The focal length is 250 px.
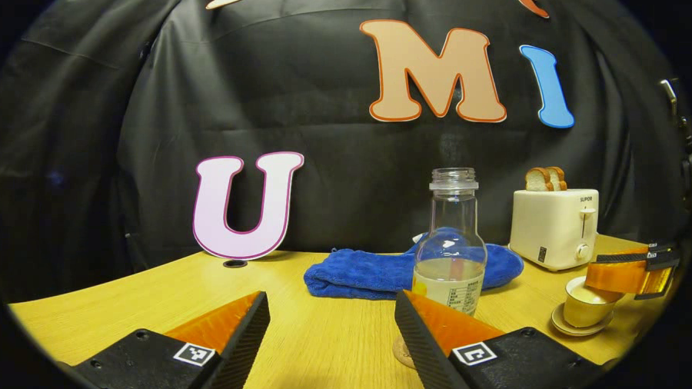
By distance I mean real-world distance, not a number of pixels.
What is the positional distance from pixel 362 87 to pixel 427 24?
0.315 m

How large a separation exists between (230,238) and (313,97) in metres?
0.426

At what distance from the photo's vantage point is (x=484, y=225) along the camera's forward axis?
537 mm

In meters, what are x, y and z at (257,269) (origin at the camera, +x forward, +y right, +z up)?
(0.447, -0.175, -0.171)

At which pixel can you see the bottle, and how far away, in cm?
(451, 253), 16.4 cm

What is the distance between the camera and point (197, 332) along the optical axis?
0.081m

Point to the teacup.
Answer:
[588,302]

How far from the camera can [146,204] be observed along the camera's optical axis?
0.618m

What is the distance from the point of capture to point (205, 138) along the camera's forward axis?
586 millimetres

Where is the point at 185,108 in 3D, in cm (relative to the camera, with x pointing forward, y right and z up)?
(61.5, -50.5, 30.9)

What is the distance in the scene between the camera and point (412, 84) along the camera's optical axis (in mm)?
543

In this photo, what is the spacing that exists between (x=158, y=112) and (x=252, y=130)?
0.438m

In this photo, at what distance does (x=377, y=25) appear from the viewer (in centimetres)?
53.5

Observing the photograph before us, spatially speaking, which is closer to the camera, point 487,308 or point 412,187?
point 487,308

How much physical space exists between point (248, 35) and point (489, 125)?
743mm

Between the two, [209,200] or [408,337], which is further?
[209,200]

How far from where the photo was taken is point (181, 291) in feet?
0.993

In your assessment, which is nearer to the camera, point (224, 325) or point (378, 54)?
point (224, 325)

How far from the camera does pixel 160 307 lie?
0.773 feet
